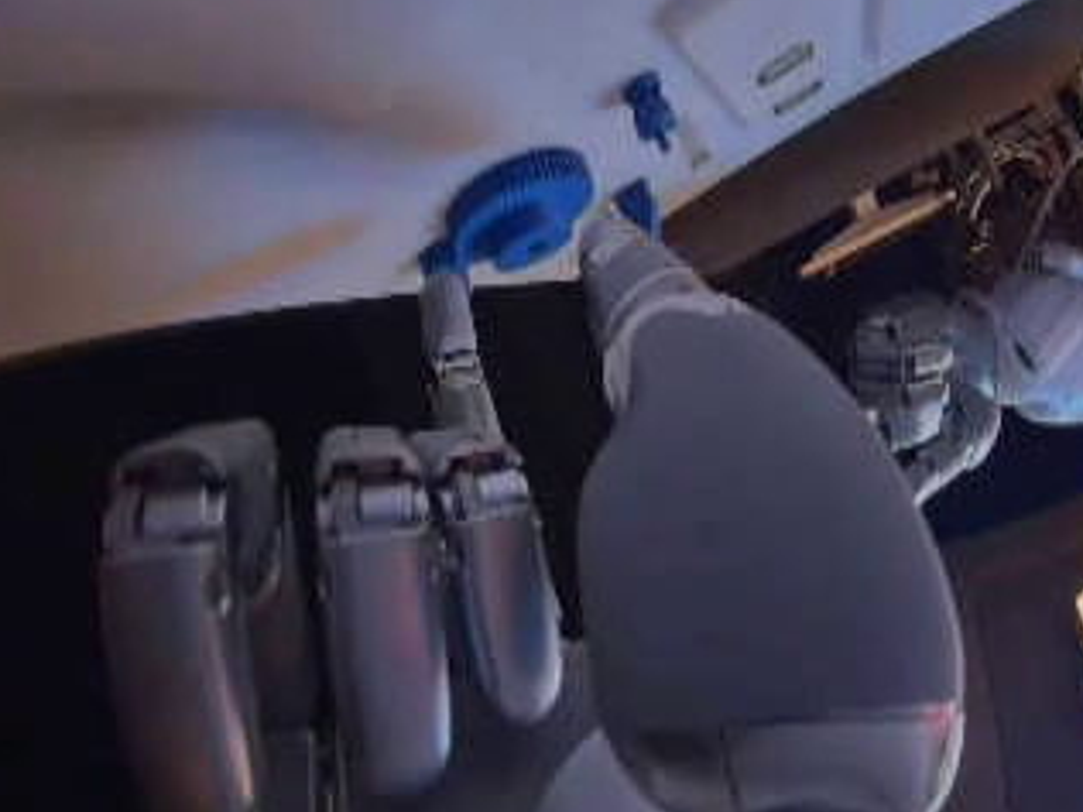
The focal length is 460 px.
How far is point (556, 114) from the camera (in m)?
0.140
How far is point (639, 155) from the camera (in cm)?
19.3
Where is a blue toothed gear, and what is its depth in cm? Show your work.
Pixel: (522, 210)
Endpoints: (451, 246), (592, 175)
Span in pixels = sqrt((592 - 451)^2 + (246 - 175)^2) = 158 px
Actual span ≈ 5.7 cm
Depth = focal length * actual span / span in pixels = 460 * 5.7 / 158 = 16.6 cm
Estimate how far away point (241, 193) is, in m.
0.101
